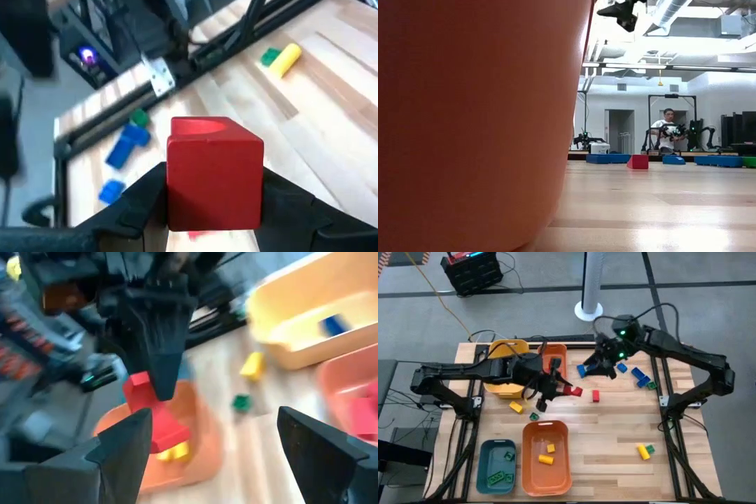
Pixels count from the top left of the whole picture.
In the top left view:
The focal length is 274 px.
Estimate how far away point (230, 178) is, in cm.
8.3
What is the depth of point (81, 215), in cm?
54.2
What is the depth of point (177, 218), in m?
0.09
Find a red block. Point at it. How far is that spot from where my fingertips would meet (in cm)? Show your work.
Where the fingertips would meet: pixel (210, 173), depth ~ 11.0 cm
Red block: pixel (215, 178), depth ~ 8.3 cm
Ahead = object depth - fingertip depth = 8.3 - 11.0 = -2.7 cm
Right of the fingertips ~ -0.1 cm
Down from the fingertips ~ -0.3 cm
Distance = sqrt(ahead**2 + right**2 + down**2) = sqrt((-2.7)**2 + (-0.1)**2 + (-0.3)**2) = 2.7 cm
